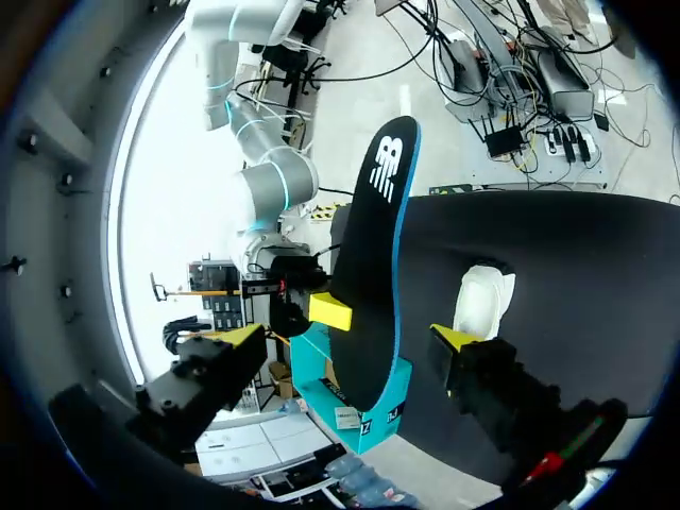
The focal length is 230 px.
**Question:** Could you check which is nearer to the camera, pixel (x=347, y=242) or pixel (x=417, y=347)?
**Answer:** Pixel (x=347, y=242)

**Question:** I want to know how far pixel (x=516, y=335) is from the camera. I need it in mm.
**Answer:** 302 millimetres

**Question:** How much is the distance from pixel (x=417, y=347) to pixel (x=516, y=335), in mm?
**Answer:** 252 millimetres

